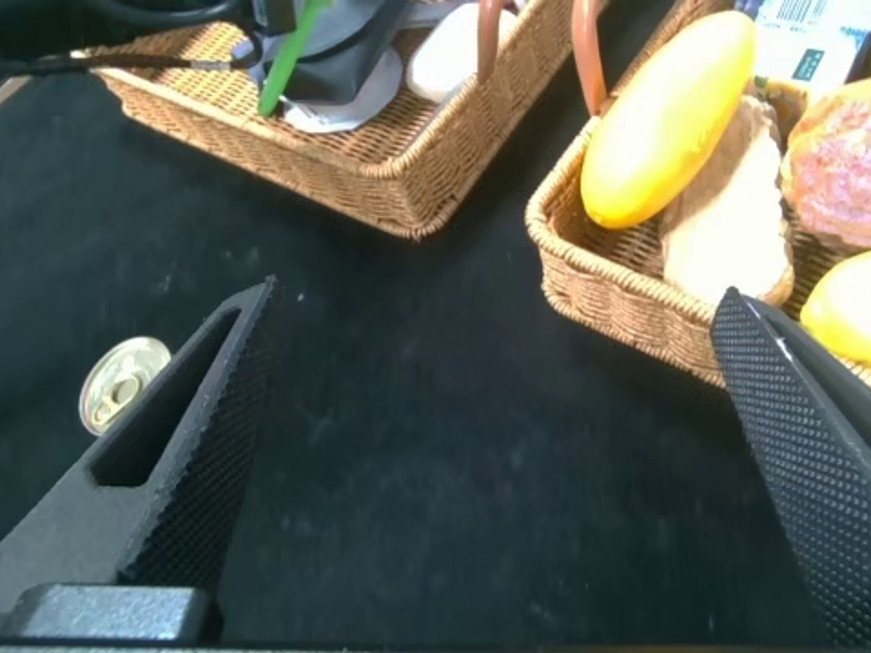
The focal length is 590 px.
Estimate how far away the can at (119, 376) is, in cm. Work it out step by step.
Physical span ≈ 6.4 cm
Edge pixels: (80, 416), (156, 340)
Span in the image = sqrt((156 - 80)^2 + (416 - 340)^2) = 107 px
Depth = focal length * physical span / span in the image = 590 * 6.4 / 107 = 35.3 cm
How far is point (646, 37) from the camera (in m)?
0.433
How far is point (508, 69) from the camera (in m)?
0.393
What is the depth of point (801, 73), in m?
0.323
